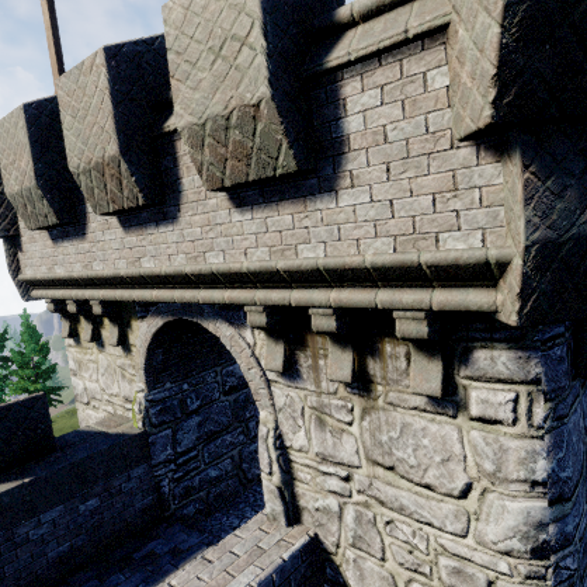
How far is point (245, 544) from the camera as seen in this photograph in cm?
564

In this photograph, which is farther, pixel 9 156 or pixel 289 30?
pixel 9 156

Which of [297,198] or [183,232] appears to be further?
[183,232]

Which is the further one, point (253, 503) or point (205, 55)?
point (253, 503)

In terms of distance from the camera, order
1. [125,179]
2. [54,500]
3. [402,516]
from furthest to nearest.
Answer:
[54,500], [125,179], [402,516]

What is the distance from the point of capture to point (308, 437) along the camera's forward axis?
216 inches

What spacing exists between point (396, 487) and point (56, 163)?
22.3 feet

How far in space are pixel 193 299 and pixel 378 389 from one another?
2.67 metres

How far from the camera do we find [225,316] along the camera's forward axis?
20.2ft

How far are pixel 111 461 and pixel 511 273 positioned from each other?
6.92 meters

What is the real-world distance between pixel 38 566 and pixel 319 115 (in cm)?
725

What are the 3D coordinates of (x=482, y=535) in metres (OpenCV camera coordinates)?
(1.78, 2.26, 4.11)

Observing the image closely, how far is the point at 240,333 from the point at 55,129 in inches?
177

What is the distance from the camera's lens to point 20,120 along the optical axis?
23.4 feet

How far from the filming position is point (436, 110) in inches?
128

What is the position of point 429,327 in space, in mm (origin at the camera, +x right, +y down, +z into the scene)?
(1174, 293, 3779)

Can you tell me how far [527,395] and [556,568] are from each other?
164 centimetres

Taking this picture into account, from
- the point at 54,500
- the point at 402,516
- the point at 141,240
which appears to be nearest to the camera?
the point at 402,516

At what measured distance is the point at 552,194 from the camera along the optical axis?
2798mm

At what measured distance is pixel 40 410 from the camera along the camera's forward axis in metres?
7.41

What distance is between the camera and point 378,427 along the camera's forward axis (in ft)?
15.5

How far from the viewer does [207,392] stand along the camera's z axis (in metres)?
8.82

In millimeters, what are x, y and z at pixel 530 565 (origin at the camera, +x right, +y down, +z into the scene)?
(2123, 2428, 3889)
